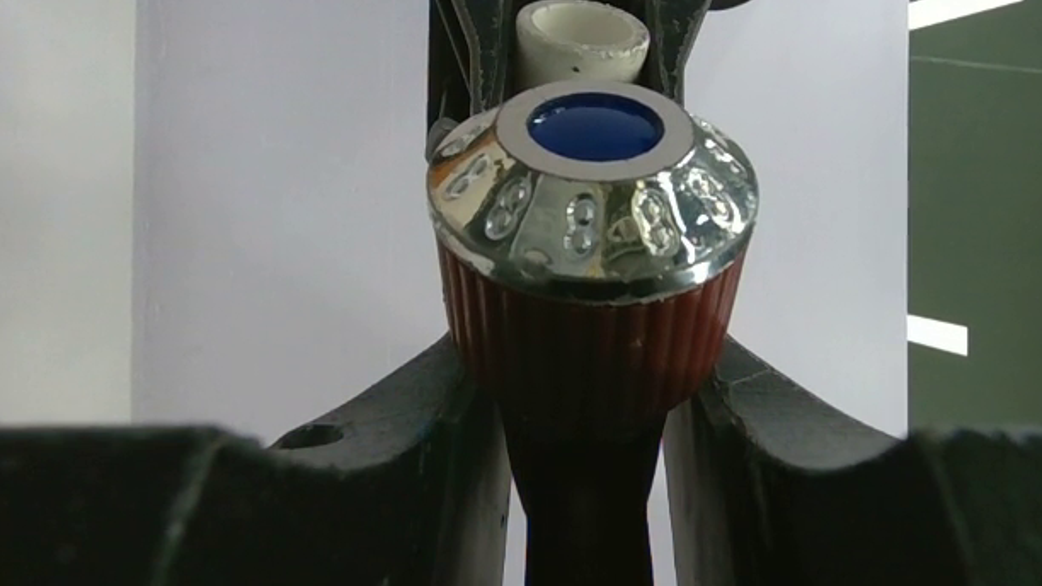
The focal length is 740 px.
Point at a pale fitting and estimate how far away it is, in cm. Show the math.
Position in the image: (581, 43)
Endpoints: (516, 45), (649, 37)
Size in the image = √((649 - 516)² + (45 - 37)²) = 133 px
Actual size ≈ 3.4 cm
Depth = focal length × actual size / size in the image = 740 × 3.4 / 133 = 18.9 cm
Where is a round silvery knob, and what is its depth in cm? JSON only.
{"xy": [593, 183], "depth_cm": 7.7}
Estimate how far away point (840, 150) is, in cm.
92.6
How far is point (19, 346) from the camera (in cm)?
43.8
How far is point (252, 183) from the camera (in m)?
0.742
